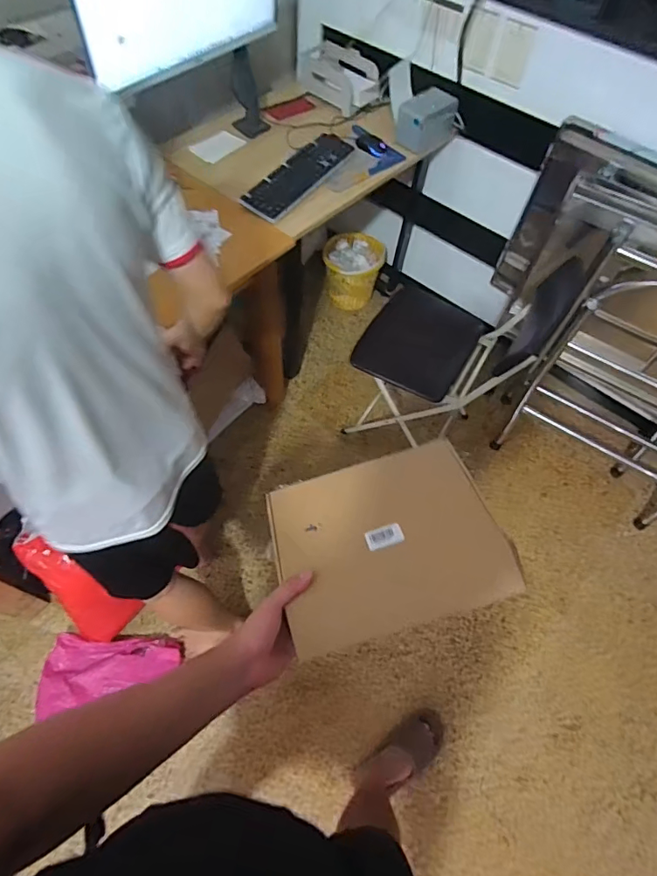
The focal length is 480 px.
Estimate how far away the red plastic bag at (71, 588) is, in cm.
131.0
